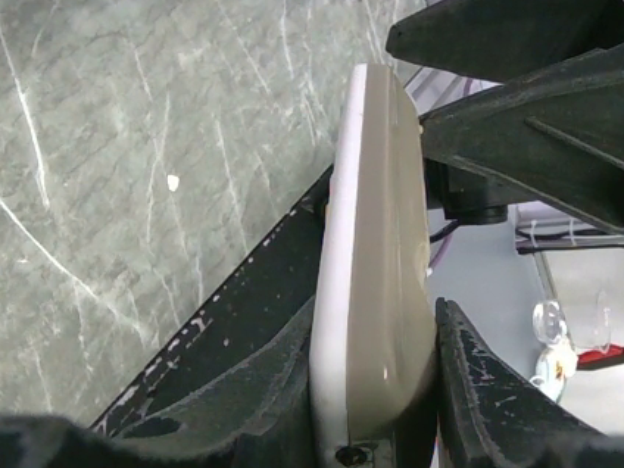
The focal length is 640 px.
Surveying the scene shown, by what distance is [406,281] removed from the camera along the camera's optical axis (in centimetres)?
12.0

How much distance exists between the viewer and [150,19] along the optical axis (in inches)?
15.98

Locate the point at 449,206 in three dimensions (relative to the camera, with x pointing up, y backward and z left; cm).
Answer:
(2.2, -50.3, -11.2)

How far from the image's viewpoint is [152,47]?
0.41 metres

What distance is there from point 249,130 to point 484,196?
0.18 m

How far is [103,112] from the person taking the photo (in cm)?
37.6

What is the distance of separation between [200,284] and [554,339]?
25.16 inches

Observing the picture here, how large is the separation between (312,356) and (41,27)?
0.31 metres

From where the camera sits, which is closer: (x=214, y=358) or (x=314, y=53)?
(x=214, y=358)

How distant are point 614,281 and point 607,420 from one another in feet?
0.91

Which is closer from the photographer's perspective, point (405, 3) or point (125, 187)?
point (125, 187)

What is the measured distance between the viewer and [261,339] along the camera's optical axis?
45.3 centimetres

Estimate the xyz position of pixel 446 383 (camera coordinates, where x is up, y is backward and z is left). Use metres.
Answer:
(-0.023, -0.094, -0.020)

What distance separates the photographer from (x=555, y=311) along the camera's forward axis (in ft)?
2.97

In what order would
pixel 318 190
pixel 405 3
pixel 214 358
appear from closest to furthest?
pixel 214 358
pixel 318 190
pixel 405 3

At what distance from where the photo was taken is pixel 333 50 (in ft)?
1.81

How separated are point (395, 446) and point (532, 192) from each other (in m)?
0.13

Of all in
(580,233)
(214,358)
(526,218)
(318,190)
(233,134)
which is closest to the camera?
(214,358)

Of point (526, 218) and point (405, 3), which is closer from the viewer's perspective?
point (405, 3)

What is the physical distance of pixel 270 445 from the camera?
75mm

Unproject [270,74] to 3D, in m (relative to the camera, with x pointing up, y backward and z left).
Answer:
(0.120, -0.487, 0.029)

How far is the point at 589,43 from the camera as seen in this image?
242 mm

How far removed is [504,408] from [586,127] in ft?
0.45
